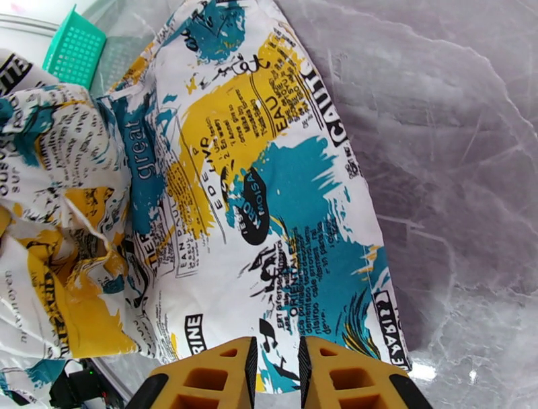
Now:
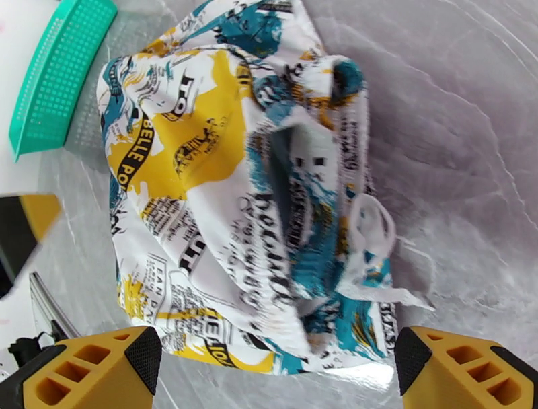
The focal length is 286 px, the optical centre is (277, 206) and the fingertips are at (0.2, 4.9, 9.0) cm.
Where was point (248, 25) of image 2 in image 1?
[212, 21]
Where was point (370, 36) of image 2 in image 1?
[339, 2]
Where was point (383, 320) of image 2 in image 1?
[385, 332]
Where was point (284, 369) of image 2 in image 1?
[278, 389]
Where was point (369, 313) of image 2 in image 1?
[366, 323]
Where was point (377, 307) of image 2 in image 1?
[375, 315]
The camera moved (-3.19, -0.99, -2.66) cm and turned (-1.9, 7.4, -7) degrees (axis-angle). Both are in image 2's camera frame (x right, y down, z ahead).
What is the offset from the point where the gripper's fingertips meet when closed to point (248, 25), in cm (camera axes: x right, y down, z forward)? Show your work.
In image 1: (212, 21)
Lens distortion: small
Corrected for the turn = (212, 21) rotated by (1.9, -7.4, 7) degrees = (195, -9)
Parallax in x = 195 - 248 = -53 px
Pixels from centre = 195 - 277 = -82 px
Depth = (focal length * move right - pixels from centre * move ahead) / parallax = (286 * (-3.19) - (-82) * (-2.66)) / (-53) = (-912.34 - 218.12) / (-53) = -1130.46 / (-53) = 21.3 cm
Right of the camera ≈ -2.6 cm
Down from the camera ≈ -16.2 cm
Offset = (right, down, depth) - fingertips = (-2.6, -16.2, 21.3) - (0.2, 4.9, 9.0) = (-2.8, -21.1, 12.3) cm
Between the fingers? no
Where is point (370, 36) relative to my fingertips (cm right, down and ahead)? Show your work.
In image 1: (339, 2)
Lens distortion: small
Corrected for the turn = (339, 2) rotated by (1.9, -7.4, 7) degrees = (327, 0)
Parallax in x = 327 - 370 = -43 px
Pixels from centre = 327 - 277 = 50 px
Depth = (focal length * move right - pixels from centre * move ahead) / parallax = (286 * (-3.19) - 50 * (-2.66)) / (-43) = (-912.34 - (-133)) / (-43) = -779.34 / (-43) = 18.1 cm
Right of the camera ≈ 7.2 cm
Down from the camera ≈ -13.2 cm
Offset = (right, down, depth) - fingertips = (7.2, -13.2, 18.1) - (0.2, 4.9, 9.0) = (7.0, -18.1, 9.1) cm
Between the fingers? no
